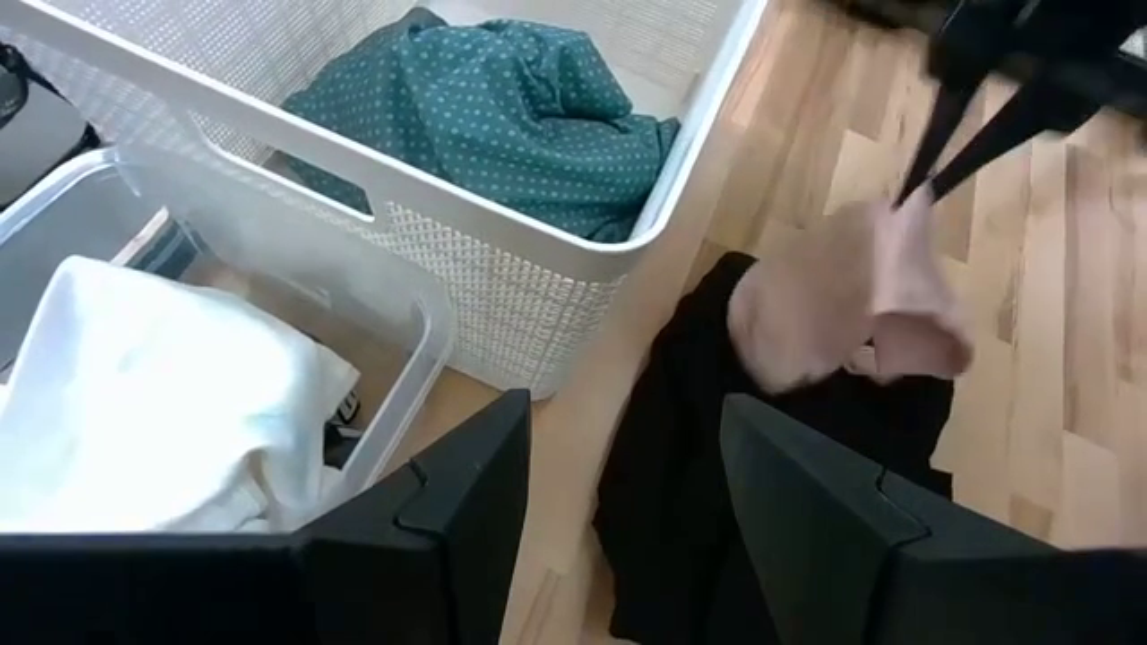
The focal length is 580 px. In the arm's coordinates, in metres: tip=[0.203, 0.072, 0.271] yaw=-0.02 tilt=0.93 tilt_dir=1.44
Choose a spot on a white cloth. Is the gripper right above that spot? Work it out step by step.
White cloth: pixel (155, 404)
Where the gripper would land: (532, 611)
Gap right in the picture ~ -0.153 m
Gap up in the picture ~ 0.049 m
Picture right, in the arm's axes = (cos(yaw), sin(yaw)) = (cos(-0.02), sin(-0.02)) = (1.000, -0.020)
Picture up, in the arm's axes = (-sin(yaw), cos(yaw)) = (0.020, 1.000)
Move = gap right * picture right + gap up * picture up = -0.153 * (1.000, -0.020) + 0.049 * (0.020, 1.000) = (-0.152, 0.052) m
Goal = tip + move = (0.203, 0.072) + (-0.152, 0.052) = (0.051, 0.124) m
Distance to move = sqrt((-0.152)**2 + 0.052**2) = 0.161 m
Lined up (within 0.02 m)? 0.161 >= 0.02, so no
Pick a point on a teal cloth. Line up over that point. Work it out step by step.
Teal cloth: pixel (511, 117)
Where the gripper would land: (532, 611)
Gap right in the picture ~ -0.032 m
Gap up in the picture ~ 0.251 m
Picture right, in the arm's axes = (cos(yaw), sin(yaw)) = (cos(-0.02), sin(-0.02)) = (1.000, -0.020)
Picture up, in the arm's axes = (-sin(yaw), cos(yaw)) = (0.020, 1.000)
Move = gap right * picture right + gap up * picture up = -0.032 * (1.000, -0.020) + 0.251 * (0.020, 1.000) = (-0.027, 0.252) m
Goal = tip + move = (0.203, 0.072) + (-0.027, 0.252) = (0.176, 0.324) m
Distance to move = sqrt((-0.027)**2 + 0.252**2) = 0.253 m
Lined up before moving (within 0.02 m)? 0.253 >= 0.02, so no
